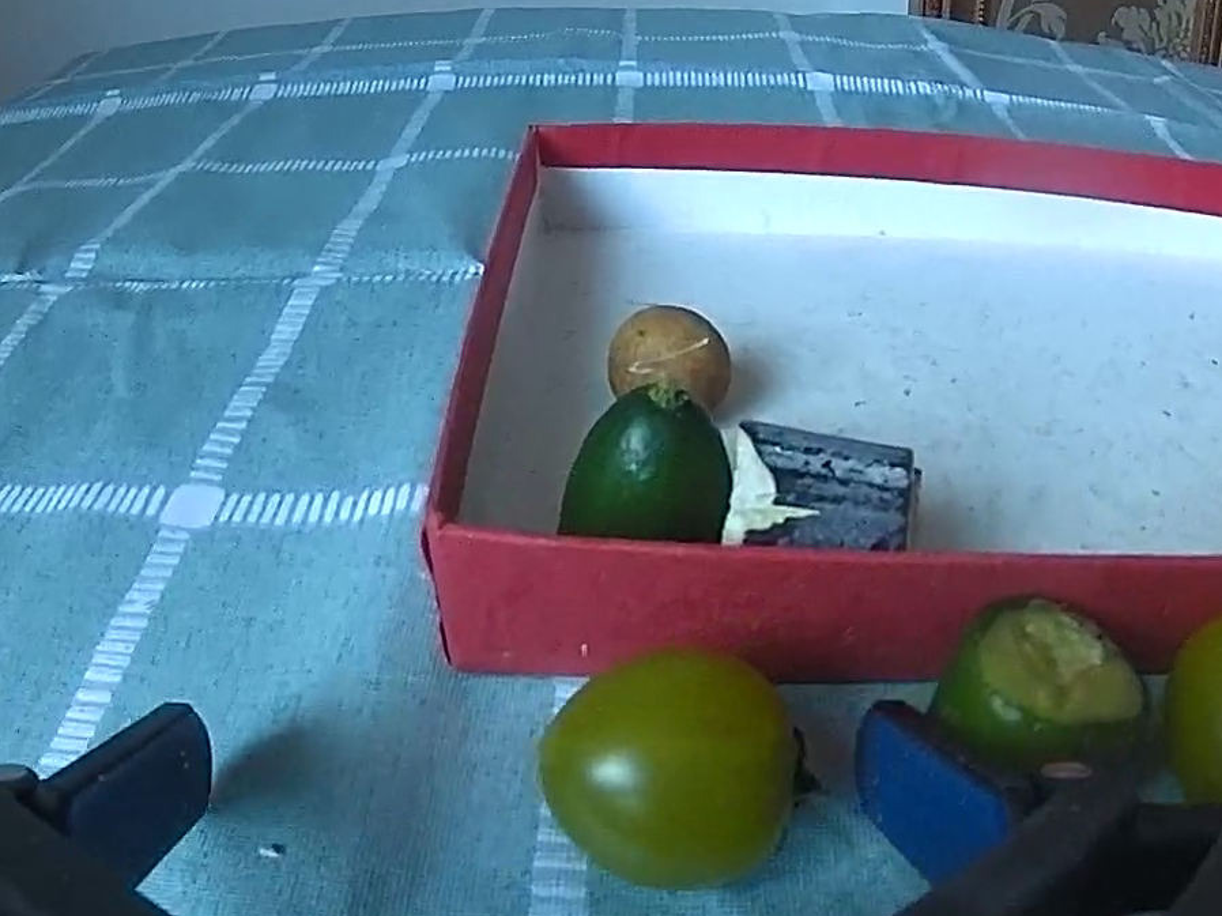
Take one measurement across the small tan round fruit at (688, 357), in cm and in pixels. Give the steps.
Real size ≈ 2.6 cm
Endpoints: (610, 344), (731, 365)
Apparent size = sqrt((731 - 610)^2 + (365 - 344)^2) = 123 px
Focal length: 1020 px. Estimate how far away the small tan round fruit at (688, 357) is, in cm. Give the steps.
Distance = focal length * real size / apparent size = 1020 * 2.6 / 123 = 21.6 cm
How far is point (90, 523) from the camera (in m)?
0.21
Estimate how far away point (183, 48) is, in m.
0.58
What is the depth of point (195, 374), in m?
0.25
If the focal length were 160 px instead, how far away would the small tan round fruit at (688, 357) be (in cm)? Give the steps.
Distance = focal length * real size / apparent size = 160 * 2.6 / 123 = 3.4 cm
